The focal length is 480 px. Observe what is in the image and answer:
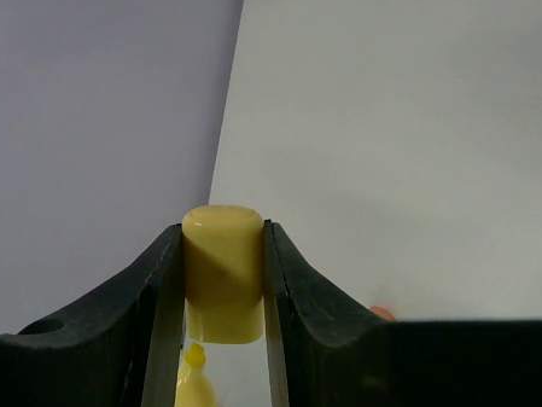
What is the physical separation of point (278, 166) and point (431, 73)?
20.7cm

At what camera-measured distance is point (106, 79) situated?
1.948 ft

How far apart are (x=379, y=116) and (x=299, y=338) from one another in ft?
1.131

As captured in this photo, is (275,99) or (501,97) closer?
(501,97)

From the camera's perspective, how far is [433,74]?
0.348 m

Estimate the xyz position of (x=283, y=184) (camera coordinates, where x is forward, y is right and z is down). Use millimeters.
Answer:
(505, 12, -21)

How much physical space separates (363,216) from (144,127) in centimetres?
35.8

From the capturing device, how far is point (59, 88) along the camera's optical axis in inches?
22.40

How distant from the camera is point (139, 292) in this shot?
0.300 feet

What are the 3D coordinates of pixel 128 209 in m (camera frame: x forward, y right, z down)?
(0.641, -0.194, 0.008)

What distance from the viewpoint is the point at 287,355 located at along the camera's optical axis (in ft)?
0.216

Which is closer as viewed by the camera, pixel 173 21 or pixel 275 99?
pixel 275 99

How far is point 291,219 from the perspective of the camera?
0.485 metres

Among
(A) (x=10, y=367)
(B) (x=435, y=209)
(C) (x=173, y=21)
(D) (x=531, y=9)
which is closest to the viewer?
(A) (x=10, y=367)

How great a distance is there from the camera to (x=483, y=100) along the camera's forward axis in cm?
31.2

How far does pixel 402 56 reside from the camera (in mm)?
375

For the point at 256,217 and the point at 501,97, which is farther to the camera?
the point at 501,97

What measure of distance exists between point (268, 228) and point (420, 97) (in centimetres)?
25.9

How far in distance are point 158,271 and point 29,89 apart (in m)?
0.545

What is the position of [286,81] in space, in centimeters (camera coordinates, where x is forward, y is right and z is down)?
(51.9, 1.7, -13.4)

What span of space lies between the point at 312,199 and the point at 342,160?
2.08 inches

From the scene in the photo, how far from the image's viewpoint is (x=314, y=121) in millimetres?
467

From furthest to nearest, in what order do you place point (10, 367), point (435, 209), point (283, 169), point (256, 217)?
point (283, 169)
point (435, 209)
point (256, 217)
point (10, 367)
